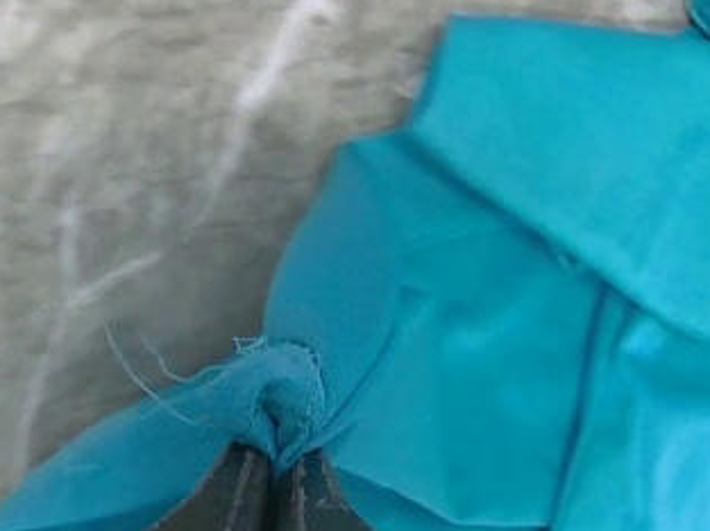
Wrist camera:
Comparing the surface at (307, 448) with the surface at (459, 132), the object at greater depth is the surface at (459, 132).
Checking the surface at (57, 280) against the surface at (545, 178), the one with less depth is the surface at (57, 280).
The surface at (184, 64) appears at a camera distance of 24.9 centimeters.
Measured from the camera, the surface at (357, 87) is 27.2 centimeters away.
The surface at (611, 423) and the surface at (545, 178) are 8.7 centimeters apart.
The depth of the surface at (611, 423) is 30.1 centimeters.
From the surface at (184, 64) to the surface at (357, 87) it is 5.3 centimeters.
